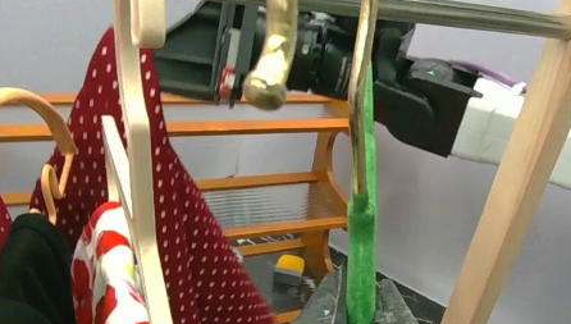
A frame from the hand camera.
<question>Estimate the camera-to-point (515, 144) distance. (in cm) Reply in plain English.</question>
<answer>In camera coordinates, point (515, 144) has a depth of 25.4 cm.</answer>
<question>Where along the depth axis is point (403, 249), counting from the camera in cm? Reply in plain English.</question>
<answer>From the lens, point (403, 249) is about 94.2 cm away.</answer>
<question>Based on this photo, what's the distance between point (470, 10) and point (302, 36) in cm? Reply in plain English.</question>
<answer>Between point (470, 10) and point (302, 36), the distance is 25.2 cm.</answer>
